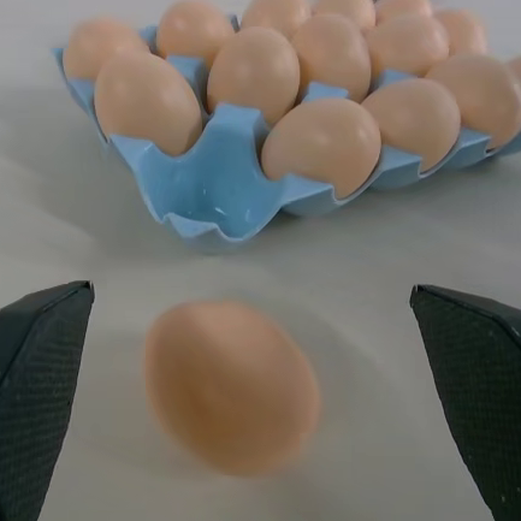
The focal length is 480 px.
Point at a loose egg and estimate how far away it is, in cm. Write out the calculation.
Pixel: (230, 386)
Edge pixels: (153, 325), (302, 442)
Span in pixels = sqrt((302 - 153)**2 + (442 - 325)**2) = 189 px
Physical span ~ 4.7 cm
Depth = focal length * physical span / span in pixels = 480 * 4.7 / 189 = 11.9 cm
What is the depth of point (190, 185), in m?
0.178
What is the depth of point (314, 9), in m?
0.236
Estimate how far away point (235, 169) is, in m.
0.180
